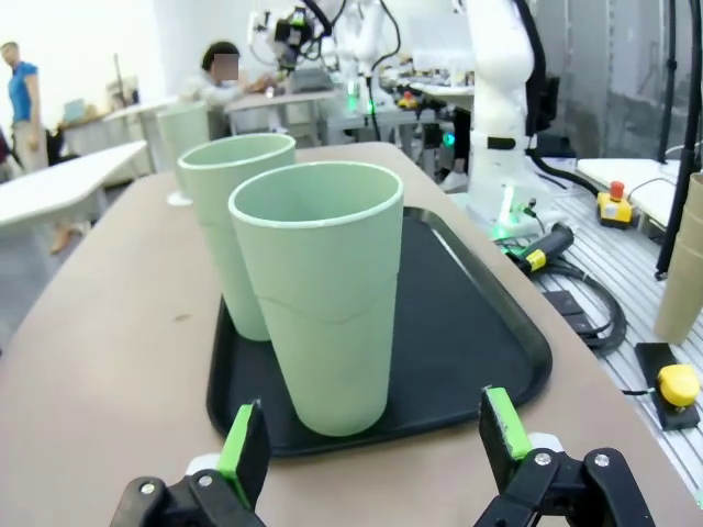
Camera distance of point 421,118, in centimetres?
About 203.1cm from the camera.
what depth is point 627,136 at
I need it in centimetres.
I'd say 265.3cm.
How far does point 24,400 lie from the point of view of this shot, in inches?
10.7in or so.
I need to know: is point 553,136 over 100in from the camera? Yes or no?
No.
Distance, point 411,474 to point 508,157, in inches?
That's roughly 25.9in.
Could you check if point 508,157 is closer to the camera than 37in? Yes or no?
Yes.
